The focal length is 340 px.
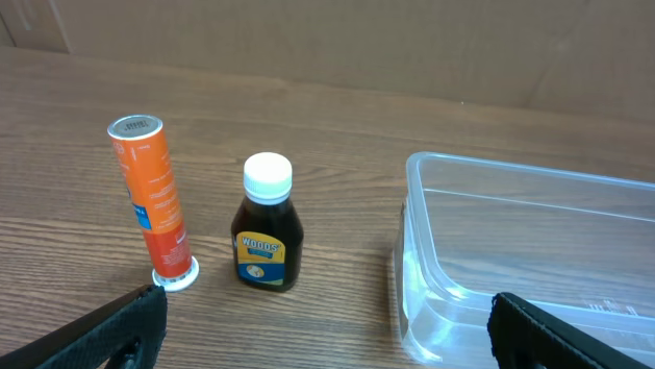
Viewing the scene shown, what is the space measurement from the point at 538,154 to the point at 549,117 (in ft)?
0.506

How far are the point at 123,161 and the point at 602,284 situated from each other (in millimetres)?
402

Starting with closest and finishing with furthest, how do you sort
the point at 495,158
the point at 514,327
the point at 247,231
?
the point at 514,327, the point at 247,231, the point at 495,158

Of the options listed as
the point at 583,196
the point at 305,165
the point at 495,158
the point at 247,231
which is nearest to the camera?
the point at 247,231

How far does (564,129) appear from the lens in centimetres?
56.1

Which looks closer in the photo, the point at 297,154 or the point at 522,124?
the point at 297,154

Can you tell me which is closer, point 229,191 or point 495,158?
point 229,191

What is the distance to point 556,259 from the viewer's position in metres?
0.314

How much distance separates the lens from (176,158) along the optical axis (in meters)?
0.382

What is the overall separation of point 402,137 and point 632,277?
0.290 m

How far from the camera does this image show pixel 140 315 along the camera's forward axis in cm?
8.3

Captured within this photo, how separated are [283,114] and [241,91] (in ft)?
0.319

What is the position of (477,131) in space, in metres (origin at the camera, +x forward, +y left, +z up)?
(0.519, -0.231, 0.081)

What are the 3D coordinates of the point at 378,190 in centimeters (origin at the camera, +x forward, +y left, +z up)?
(38.1, -5.7, -0.6)

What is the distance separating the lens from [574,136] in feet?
1.797

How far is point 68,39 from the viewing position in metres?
0.556

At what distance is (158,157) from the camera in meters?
0.188

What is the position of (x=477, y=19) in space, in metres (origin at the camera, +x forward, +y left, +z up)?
(0.515, -0.230, 0.253)

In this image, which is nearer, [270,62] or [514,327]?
[514,327]

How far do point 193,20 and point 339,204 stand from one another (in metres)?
0.399

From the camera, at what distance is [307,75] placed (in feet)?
1.911

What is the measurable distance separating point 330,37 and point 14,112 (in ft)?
1.442

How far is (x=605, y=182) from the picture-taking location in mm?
241
